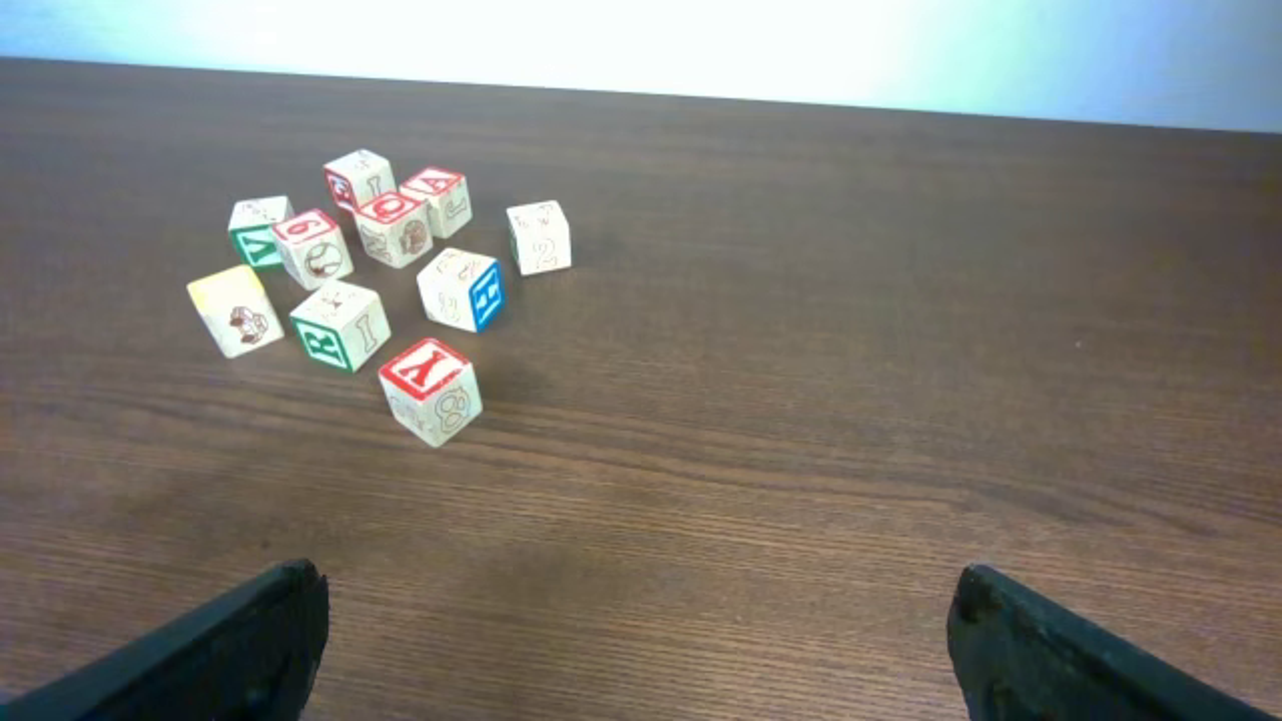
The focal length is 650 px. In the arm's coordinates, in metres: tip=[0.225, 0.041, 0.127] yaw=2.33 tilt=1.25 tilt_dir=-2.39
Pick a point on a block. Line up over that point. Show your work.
Block: at (429, 377)
Spot straight below the gripper: below the picture
Gap right in the picture: about -0.089 m
Gap up in the picture: about 0.153 m
Picture right, in the arm's axes = (cos(yaw), sin(yaw)) = (cos(2.33), sin(2.33)) = (-0.688, 0.725)
Picture up, in the arm's axes = (-sin(yaw), cos(yaw)) = (-0.725, -0.688)
Move = gap right * picture right + gap up * picture up = -0.089 * (-0.688, 0.725) + 0.153 * (-0.725, -0.688) = (-0.050, -0.170) m
New position = tip + move = (0.225, 0.041) + (-0.050, -0.170) = (0.175, -0.129) m
Distance to move = sqrt((-0.050)^2 + (-0.170)^2) = 0.177 m
Lined up already (within 0.02 m)? 0.177 >= 0.02, so no
